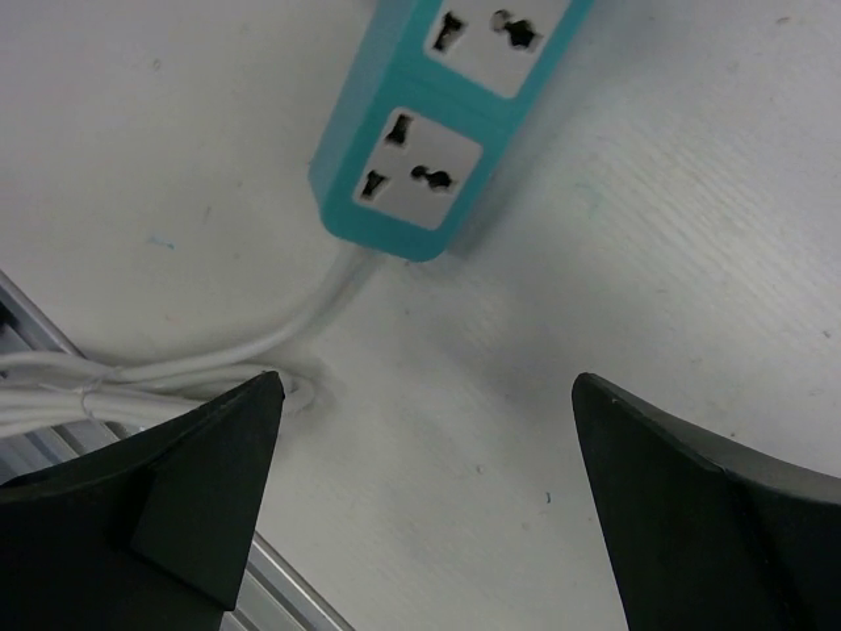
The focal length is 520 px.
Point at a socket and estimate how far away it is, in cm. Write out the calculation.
Pixel: (398, 187)
Edge pixels: (395, 217), (440, 123)
Size in pixels = sqrt((440 - 395)^2 + (217 - 123)^2) = 104 px
Actual size: about 3.2 cm
Depth = focal length * actual size / size in pixels = 520 * 3.2 / 104 = 16.0 cm
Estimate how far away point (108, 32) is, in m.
0.233
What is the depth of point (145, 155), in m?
0.240
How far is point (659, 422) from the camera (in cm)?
10.4
